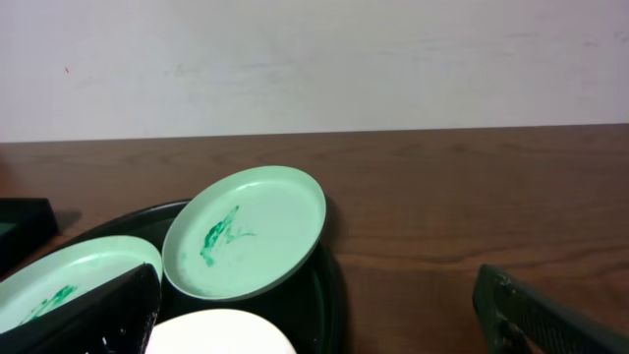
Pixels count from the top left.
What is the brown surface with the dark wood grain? It looks like a wooden tabletop.
How far from the camera would you say the white plate at pixel (221, 332) is? 0.256 m
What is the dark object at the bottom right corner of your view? One of your gripper's fingers
Tell me the distance between the camera and the surface at (323, 185). 0.459 m
Please tell me the depth of the surface at (28, 328) as seen from the camera. 0.059 m
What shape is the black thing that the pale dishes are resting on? It has a rounded, curved outline.
